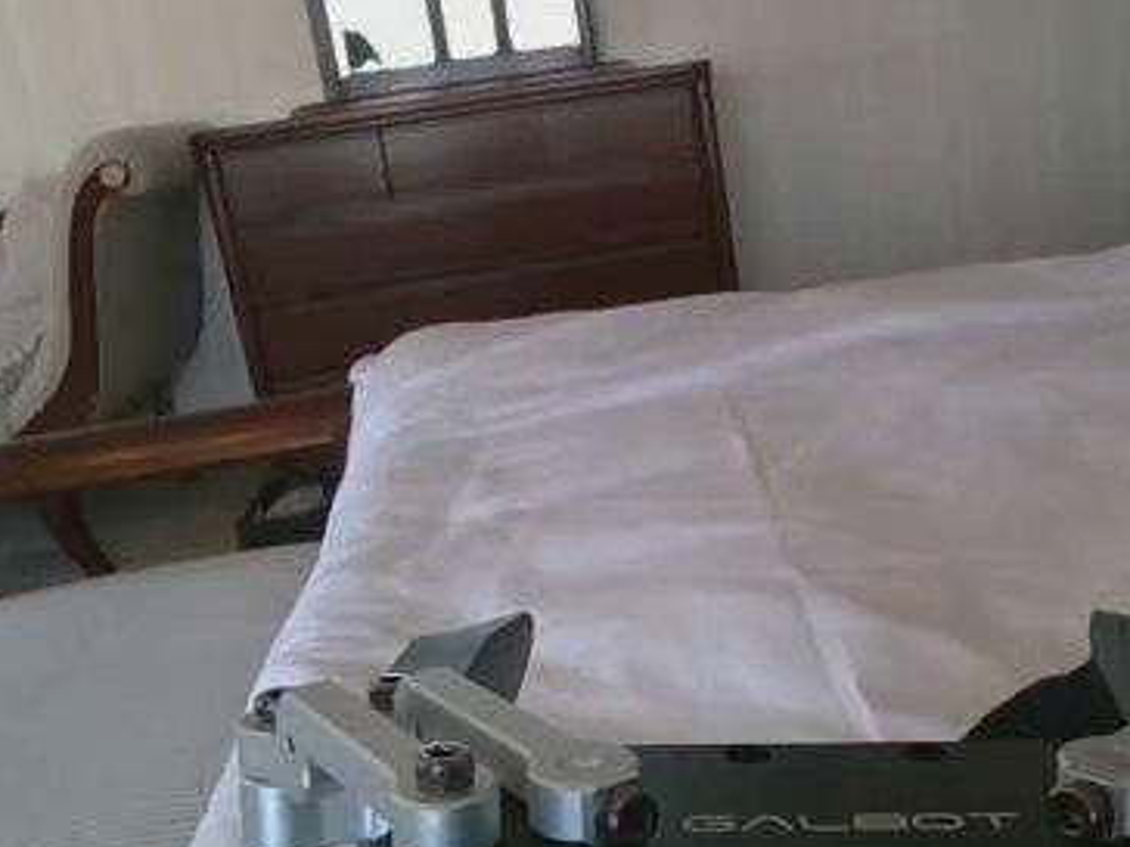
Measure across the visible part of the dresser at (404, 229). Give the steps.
Physical span ~ 113.0 cm
Opposite edges: (229, 266), (718, 163)
Span in the image = sqrt((718 - 229)**2 + (266 - 163)**2) = 500 px
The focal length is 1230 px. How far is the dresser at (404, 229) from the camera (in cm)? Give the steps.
Depth = focal length * physical span / span in the image = 1230 * 113.0 / 500 = 278.0 cm
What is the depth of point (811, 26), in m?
3.29
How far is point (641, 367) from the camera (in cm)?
112.1
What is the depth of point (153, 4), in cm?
302.9
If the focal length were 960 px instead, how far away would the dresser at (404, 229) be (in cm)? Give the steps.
Depth = focal length * physical span / span in the image = 960 * 113.0 / 500 = 217.0 cm
